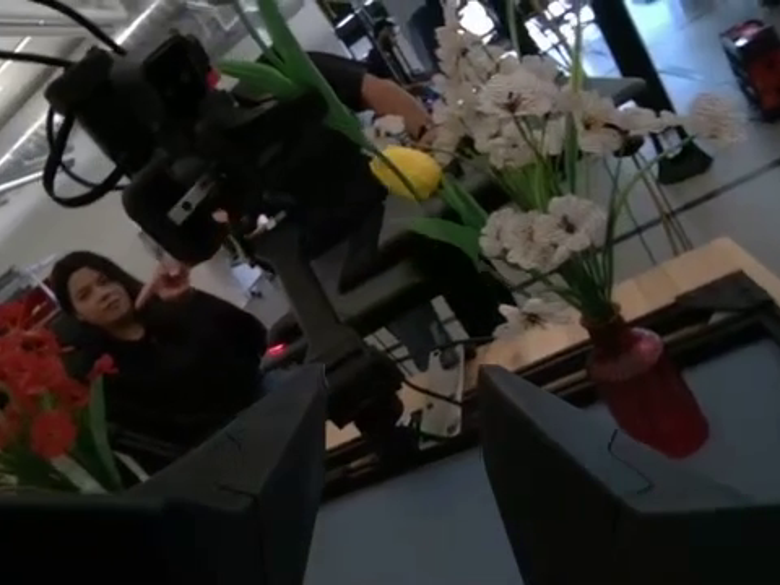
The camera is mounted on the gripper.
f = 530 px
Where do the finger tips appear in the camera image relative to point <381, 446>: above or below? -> above
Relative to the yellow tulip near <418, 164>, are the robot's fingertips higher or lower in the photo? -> lower
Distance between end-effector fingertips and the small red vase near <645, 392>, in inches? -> approximately 13.4 in
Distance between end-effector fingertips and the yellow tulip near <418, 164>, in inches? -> approximately 10.4 in
